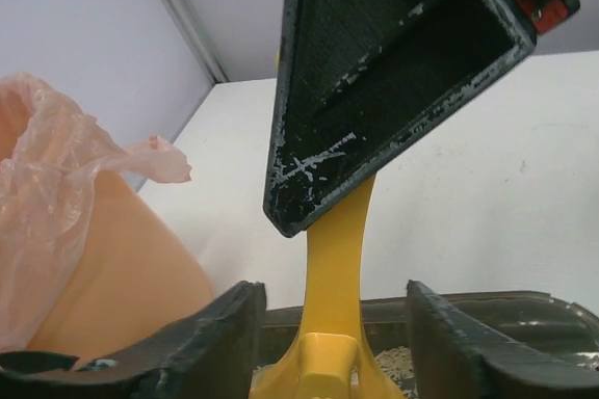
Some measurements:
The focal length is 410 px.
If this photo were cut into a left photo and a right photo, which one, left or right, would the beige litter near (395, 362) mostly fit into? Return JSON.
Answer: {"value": "right"}
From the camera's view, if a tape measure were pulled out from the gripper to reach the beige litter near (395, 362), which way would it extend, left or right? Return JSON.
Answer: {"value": "right"}
